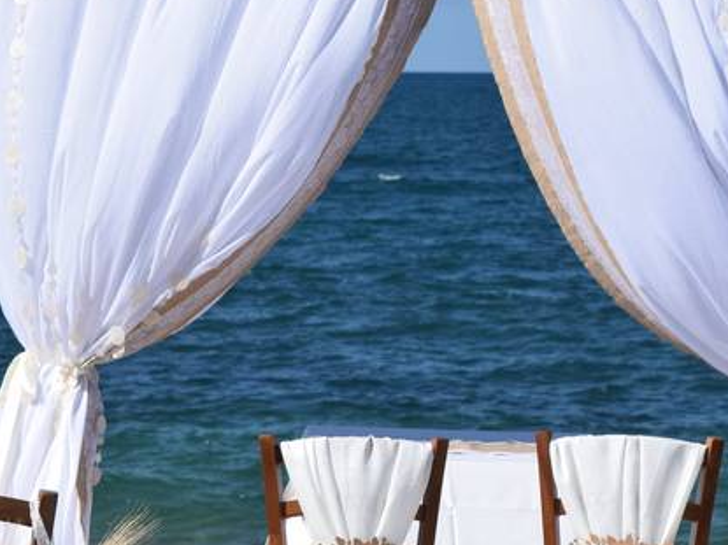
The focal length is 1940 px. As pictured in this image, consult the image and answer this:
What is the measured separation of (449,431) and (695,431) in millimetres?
9129

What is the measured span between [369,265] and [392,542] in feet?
67.8

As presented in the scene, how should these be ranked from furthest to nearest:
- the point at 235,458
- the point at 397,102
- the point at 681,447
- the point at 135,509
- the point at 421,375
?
the point at 397,102
the point at 421,375
the point at 235,458
the point at 135,509
the point at 681,447

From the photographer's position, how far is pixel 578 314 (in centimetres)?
2125

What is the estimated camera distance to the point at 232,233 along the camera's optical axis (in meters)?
5.35

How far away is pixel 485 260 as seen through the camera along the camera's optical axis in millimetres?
25971

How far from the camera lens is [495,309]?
22.2 meters

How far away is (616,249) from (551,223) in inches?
933

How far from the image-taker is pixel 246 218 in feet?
17.5

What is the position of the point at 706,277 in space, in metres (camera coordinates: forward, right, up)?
(5.17, 0.92, -0.01)

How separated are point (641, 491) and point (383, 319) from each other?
1664cm

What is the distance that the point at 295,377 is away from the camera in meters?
17.9

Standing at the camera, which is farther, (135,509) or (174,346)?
(174,346)

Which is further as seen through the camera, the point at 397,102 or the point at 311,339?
the point at 397,102

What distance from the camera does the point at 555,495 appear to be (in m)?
4.94

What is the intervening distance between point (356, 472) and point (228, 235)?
0.87 m

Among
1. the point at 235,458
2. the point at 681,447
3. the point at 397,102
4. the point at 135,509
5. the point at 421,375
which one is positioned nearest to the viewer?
the point at 681,447

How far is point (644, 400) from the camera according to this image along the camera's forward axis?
16.3 meters

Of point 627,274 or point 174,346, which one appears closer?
point 627,274

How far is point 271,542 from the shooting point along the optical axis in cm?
505

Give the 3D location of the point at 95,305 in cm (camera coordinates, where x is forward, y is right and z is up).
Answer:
(539, -73, -9)

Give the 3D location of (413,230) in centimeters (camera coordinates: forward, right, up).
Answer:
(2859, 72, 62)

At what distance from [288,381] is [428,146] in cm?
2342
